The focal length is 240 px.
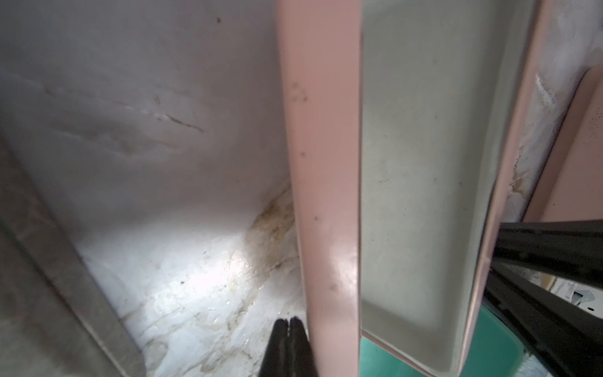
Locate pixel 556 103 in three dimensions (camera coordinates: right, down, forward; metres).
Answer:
(0.202, -0.063, 0.203)

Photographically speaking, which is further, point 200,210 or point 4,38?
point 200,210

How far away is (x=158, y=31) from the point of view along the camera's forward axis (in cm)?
7.7

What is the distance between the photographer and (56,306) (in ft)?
0.238

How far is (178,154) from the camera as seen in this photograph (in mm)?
89

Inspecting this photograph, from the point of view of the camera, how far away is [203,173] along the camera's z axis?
0.314 ft

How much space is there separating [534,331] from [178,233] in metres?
0.144

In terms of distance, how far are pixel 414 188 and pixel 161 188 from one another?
9.7 cm

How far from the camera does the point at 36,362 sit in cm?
6.4

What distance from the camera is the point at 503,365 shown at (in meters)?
0.128

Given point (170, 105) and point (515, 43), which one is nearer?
point (515, 43)

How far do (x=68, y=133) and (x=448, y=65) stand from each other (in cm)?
11.9

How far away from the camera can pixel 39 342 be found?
6.4 centimetres

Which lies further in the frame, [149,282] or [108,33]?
[149,282]

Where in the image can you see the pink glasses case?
[322,158]

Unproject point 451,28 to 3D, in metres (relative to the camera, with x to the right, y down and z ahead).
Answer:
(0.042, -0.042, 0.071)

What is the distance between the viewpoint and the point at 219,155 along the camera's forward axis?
0.096m
